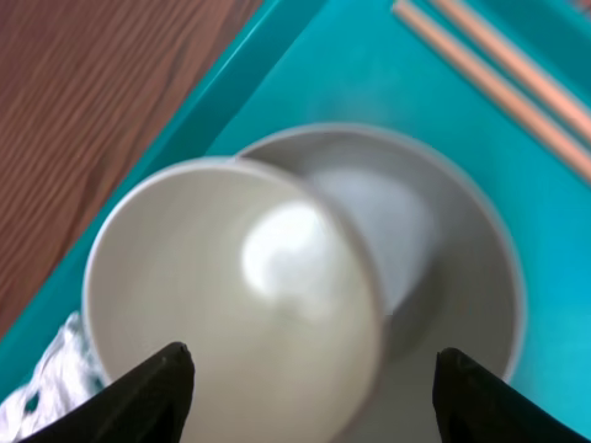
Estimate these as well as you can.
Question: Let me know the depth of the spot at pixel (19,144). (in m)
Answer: 0.213

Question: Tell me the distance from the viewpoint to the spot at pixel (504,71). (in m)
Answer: 0.153

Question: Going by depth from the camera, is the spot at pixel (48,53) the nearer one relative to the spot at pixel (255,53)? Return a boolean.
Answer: false

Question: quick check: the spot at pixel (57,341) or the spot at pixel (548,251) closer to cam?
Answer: spot at pixel (548,251)

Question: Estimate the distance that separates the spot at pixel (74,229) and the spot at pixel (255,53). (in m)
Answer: 0.130

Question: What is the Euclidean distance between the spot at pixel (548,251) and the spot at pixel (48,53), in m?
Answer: 0.251

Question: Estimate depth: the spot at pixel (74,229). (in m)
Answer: 0.211

